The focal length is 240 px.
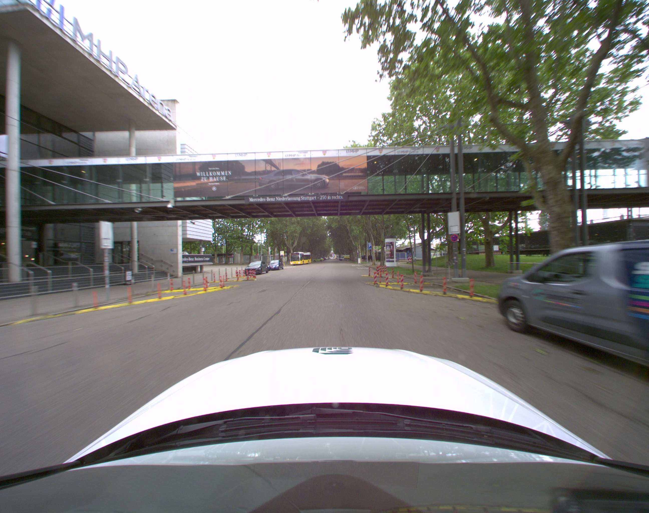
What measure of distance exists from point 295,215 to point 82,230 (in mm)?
21841

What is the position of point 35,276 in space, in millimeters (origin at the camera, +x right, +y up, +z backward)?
(-17753, -1309, -14671)

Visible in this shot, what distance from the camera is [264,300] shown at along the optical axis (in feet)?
29.6

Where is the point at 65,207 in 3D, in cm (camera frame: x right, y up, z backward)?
(-1576, 279, -1453)

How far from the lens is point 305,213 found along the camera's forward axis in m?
18.9

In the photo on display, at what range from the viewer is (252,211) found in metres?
17.9

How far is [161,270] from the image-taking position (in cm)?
2388

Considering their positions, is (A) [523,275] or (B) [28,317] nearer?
(A) [523,275]

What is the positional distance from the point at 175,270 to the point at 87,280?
762 centimetres

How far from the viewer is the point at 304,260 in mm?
59986

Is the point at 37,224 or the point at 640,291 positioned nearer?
the point at 640,291

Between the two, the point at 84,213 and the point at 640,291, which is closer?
the point at 640,291

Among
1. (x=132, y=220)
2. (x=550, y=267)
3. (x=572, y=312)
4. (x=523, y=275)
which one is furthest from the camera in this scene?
(x=132, y=220)

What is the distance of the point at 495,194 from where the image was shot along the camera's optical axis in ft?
45.7

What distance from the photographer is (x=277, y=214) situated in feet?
62.6

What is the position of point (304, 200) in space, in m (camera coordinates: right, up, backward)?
(-1.45, 3.13, -14.04)

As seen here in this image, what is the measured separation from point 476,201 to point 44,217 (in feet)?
95.3

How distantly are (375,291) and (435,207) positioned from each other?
9.72m

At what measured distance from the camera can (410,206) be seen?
55.3ft

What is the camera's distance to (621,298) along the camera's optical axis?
317 cm

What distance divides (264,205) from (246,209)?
1.61 meters

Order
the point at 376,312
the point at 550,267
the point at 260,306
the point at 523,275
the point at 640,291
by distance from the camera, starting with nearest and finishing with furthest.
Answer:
1. the point at 640,291
2. the point at 550,267
3. the point at 523,275
4. the point at 376,312
5. the point at 260,306

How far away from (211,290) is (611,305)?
13.7 metres
